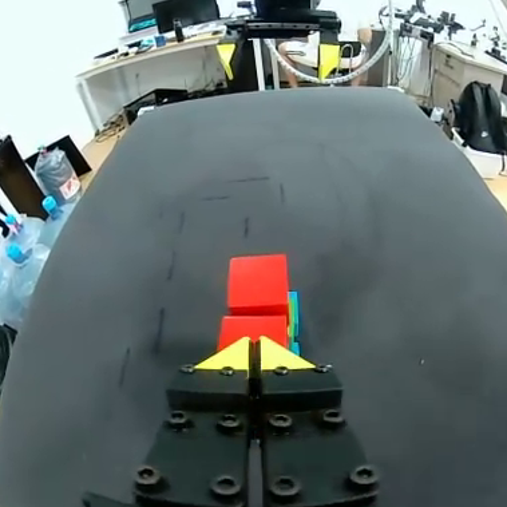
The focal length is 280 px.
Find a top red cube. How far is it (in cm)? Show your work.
Position in the image: (257, 277)
Edges: (228, 286), (288, 286)
Size in pixels = 288 - 228 = 60 px
Physical size ≈ 3.0 cm
Depth = focal length · physical size / size in pixels = 280 · 3.0 / 60 = 14.0 cm
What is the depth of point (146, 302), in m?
0.278
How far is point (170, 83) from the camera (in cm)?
278.1
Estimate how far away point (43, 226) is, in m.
1.037
